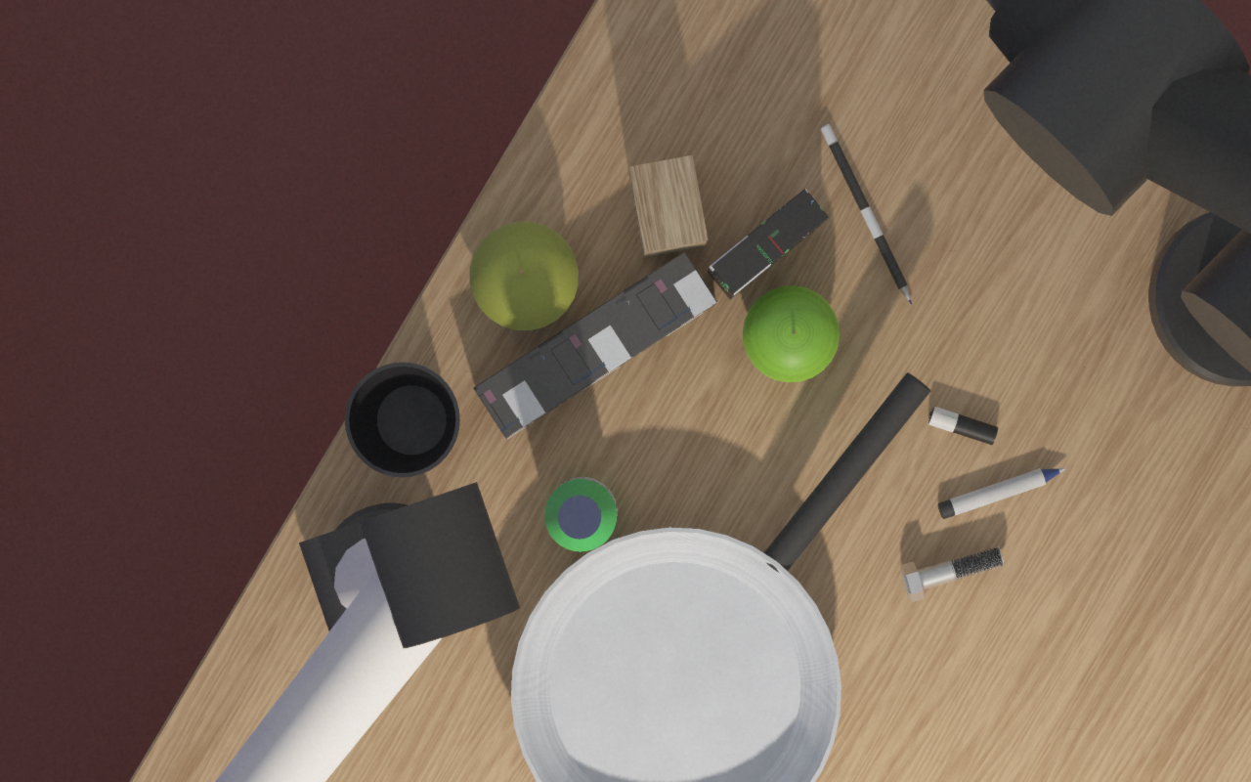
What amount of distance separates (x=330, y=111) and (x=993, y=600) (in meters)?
0.935

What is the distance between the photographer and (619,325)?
6.527ft

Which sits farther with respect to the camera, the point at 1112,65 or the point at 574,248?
the point at 574,248

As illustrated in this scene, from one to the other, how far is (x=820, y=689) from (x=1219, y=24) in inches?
26.69

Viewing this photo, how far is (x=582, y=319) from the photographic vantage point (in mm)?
1989

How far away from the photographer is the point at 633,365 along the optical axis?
2026 mm

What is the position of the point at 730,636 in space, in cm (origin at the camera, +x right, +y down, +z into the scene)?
(7.8, 18.2, 201.9)

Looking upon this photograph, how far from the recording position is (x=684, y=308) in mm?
1989

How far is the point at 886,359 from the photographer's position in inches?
79.77

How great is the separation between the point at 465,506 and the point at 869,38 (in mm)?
607

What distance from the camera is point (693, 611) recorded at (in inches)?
79.51

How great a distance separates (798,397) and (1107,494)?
24.1cm

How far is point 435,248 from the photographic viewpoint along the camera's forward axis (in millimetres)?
2639

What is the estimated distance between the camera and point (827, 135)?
79.58 inches

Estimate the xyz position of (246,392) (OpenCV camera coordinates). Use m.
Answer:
(-0.366, 0.001, 2.637)

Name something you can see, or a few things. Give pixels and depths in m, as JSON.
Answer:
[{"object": "block", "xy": [668, 205], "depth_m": 1.967}, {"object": "box", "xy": [767, 243], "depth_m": 1.955}]

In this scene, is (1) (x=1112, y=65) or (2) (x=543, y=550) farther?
(2) (x=543, y=550)
